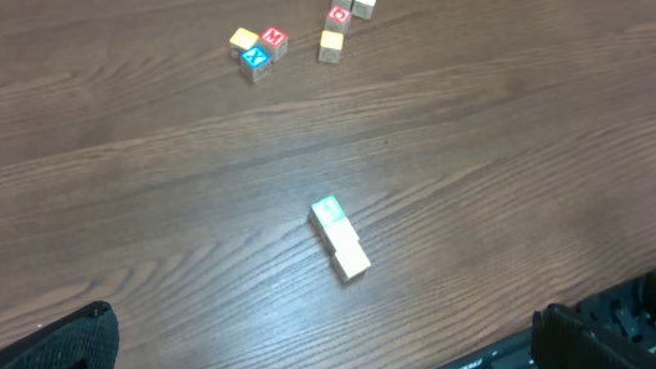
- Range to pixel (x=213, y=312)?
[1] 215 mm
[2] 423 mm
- [2] 423 mm
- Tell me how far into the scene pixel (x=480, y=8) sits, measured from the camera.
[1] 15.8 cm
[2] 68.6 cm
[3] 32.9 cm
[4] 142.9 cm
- [2] 68.6 cm
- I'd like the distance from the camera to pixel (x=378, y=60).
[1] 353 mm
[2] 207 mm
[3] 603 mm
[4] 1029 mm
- [3] 603 mm
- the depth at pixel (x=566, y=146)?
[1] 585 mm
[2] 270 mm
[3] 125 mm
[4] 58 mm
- [1] 585 mm
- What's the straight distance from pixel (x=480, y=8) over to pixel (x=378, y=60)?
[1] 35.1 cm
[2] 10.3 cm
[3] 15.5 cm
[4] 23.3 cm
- [4] 23.3 cm
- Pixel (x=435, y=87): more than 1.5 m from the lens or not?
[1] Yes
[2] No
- [2] No
